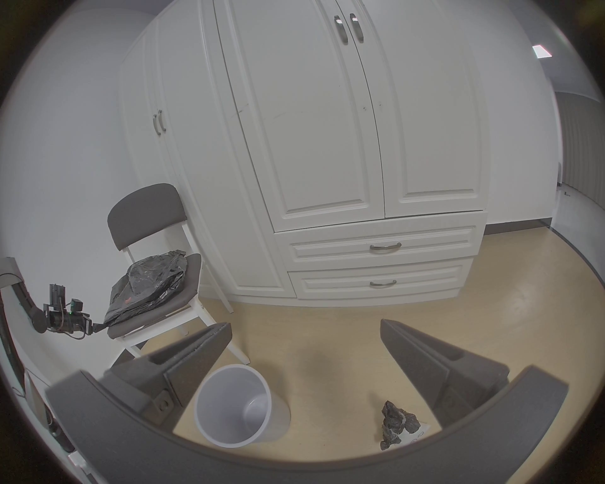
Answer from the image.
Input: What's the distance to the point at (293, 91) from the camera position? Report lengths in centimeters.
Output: Looks like 37 cm.
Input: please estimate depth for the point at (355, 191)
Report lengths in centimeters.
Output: Looks like 48 cm.
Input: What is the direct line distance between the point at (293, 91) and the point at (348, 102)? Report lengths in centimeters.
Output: It's about 16 cm.
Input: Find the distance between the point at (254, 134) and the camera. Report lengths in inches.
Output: The point at (254, 134) sits about 18 in away.
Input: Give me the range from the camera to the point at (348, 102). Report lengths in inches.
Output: 14 in, roughly.
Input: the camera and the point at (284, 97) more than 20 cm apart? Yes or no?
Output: yes
